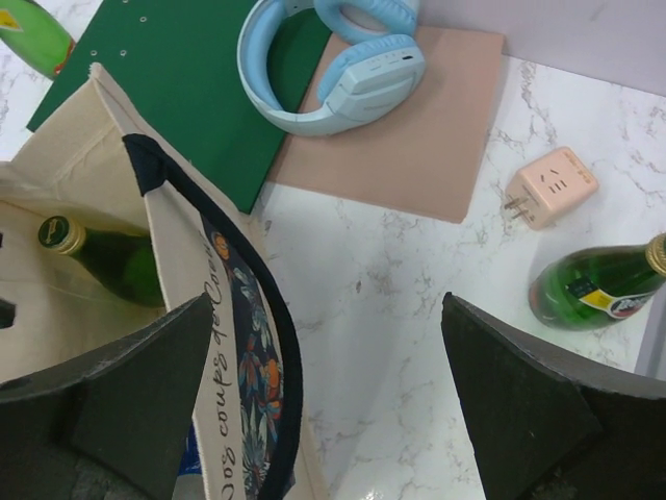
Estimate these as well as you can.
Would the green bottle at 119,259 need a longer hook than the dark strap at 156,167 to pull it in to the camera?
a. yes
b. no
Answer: a
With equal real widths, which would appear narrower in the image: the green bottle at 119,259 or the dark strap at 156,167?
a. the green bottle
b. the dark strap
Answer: a
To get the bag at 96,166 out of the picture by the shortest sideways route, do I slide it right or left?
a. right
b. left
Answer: b
